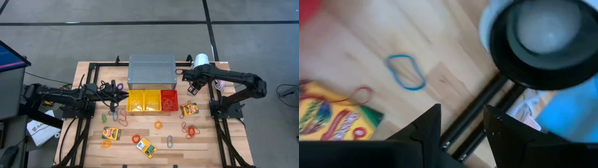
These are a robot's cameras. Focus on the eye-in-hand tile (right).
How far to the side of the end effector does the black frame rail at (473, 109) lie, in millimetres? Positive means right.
38

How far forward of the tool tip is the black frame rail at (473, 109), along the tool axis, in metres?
0.165

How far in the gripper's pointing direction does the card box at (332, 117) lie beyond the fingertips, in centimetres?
8.1

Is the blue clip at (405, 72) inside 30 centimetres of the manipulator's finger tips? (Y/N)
Y

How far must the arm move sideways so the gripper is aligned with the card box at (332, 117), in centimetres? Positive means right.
-17.1

